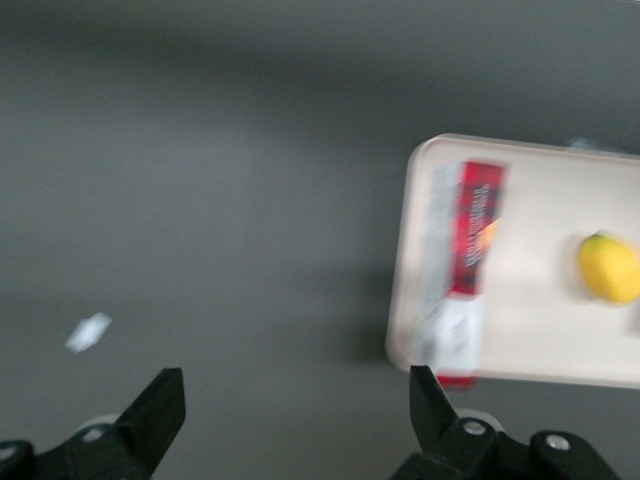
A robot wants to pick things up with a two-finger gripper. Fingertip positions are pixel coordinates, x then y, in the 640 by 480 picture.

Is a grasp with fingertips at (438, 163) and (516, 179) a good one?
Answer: No

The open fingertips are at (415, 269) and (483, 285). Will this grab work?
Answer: Yes

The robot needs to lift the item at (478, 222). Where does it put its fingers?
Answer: [[410, 295], [489, 261]]

